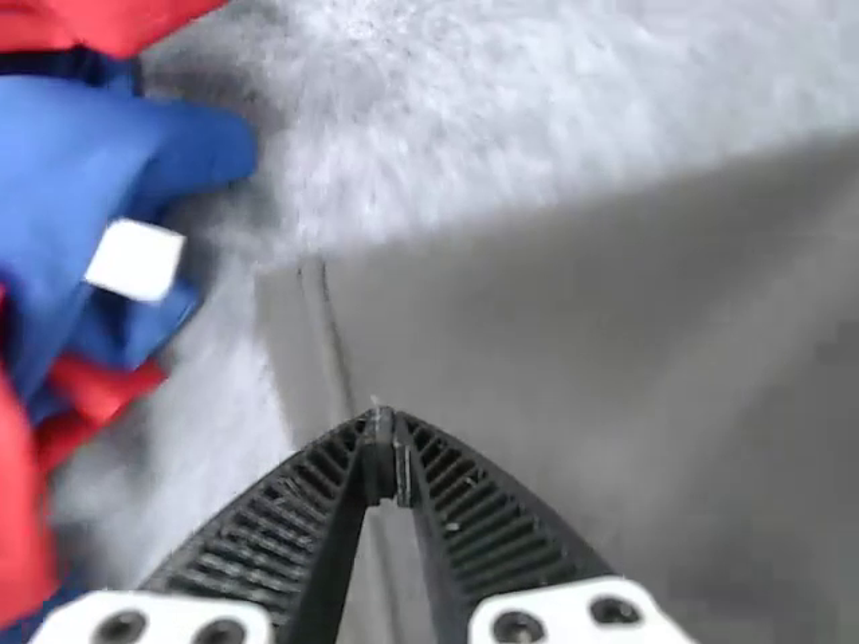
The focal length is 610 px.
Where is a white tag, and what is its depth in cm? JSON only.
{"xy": [134, 258], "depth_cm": 13.3}
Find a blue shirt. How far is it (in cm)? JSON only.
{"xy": [94, 163], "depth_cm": 12.6}
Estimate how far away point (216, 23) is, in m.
0.16
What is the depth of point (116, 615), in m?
0.07
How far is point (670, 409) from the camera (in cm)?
16.6
